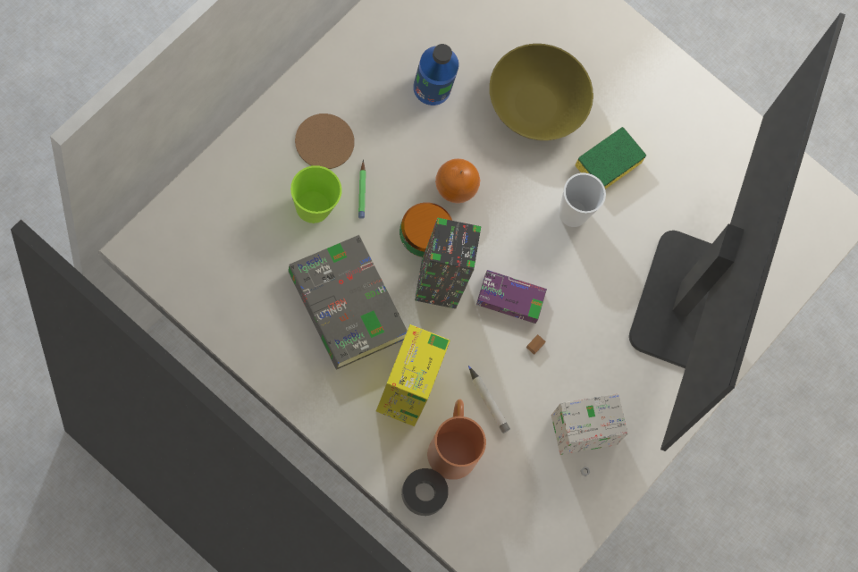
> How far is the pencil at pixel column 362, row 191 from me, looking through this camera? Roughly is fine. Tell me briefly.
About 2.9 m.
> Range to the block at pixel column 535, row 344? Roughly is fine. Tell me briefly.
Estimated at 2.9 m.
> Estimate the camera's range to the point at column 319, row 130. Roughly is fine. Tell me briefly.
I'd estimate 2.9 m.
